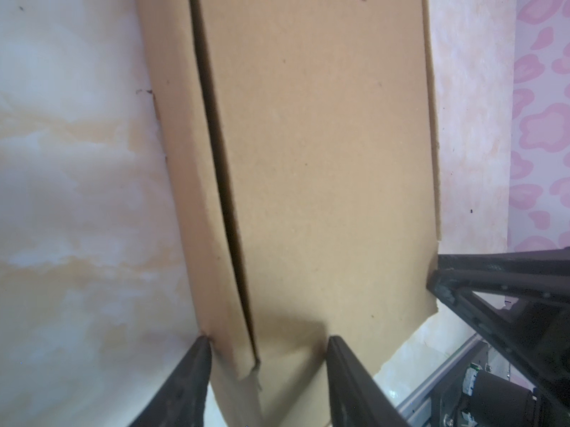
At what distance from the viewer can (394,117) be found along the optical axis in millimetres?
130

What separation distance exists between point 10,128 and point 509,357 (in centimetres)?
24.9

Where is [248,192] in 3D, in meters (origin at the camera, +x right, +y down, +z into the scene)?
(-0.013, -0.006, 0.079)

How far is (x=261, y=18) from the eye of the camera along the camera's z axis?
79mm

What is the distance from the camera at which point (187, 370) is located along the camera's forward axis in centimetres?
7.2

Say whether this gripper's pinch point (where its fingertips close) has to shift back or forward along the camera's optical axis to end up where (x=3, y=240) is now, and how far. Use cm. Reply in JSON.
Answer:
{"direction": "back", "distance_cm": 2.1}

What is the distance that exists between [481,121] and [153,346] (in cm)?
51.1

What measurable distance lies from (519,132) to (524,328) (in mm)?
593

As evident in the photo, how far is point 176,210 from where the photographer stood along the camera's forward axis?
10.7 centimetres

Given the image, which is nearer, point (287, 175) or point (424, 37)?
point (287, 175)

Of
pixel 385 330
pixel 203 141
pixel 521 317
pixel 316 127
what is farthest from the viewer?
pixel 521 317

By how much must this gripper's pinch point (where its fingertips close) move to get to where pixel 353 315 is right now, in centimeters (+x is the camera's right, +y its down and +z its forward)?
(3.9, -0.6, 2.0)

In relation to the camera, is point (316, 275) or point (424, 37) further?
point (424, 37)

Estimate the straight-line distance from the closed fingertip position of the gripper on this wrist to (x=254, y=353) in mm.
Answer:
12

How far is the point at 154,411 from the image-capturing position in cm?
5.8

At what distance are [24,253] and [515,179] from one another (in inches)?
30.95

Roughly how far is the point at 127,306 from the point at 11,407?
0.04 metres

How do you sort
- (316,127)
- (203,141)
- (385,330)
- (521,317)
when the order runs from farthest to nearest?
(521,317), (385,330), (316,127), (203,141)

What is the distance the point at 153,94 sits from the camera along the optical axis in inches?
3.93

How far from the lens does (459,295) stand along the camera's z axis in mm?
152

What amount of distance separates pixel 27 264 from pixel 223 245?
70 millimetres

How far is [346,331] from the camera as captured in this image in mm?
111

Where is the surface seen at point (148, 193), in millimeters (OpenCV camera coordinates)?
(-60, -8, 101)

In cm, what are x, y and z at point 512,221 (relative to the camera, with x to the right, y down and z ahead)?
(50.9, 1.6, 57.8)

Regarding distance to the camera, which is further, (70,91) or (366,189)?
(366,189)

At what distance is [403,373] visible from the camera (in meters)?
0.26

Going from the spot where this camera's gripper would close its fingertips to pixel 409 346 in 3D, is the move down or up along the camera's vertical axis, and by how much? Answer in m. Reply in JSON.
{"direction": "down", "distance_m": 0.081}
